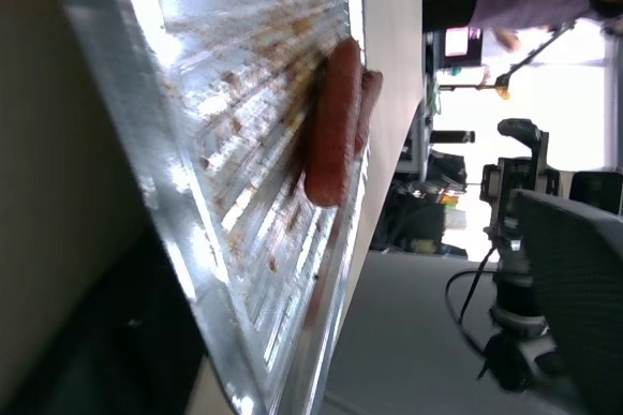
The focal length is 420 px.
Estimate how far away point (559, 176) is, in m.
0.334
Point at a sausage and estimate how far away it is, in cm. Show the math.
Position in the image: (332, 138)
Edges: (314, 118), (357, 125)
Apparent size = √((357 - 314)² + (125 - 118)²) = 44 px
Actual size ≈ 1.5 cm
Distance = focal length · actual size / apparent size = 420 · 1.5 / 44 = 14.3 cm
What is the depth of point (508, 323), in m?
0.425
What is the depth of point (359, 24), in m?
0.250
